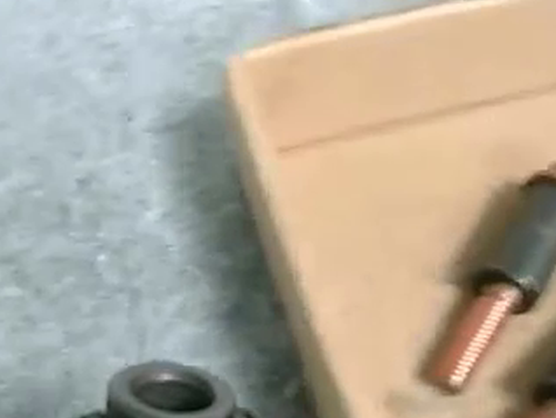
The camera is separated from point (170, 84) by 10.7 in.
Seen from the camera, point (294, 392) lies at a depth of 7.8 in.
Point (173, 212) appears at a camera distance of 9.3 in.
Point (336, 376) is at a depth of 6.2 in.
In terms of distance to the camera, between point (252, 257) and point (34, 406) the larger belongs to point (252, 257).
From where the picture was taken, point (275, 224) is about 7.2 in away.
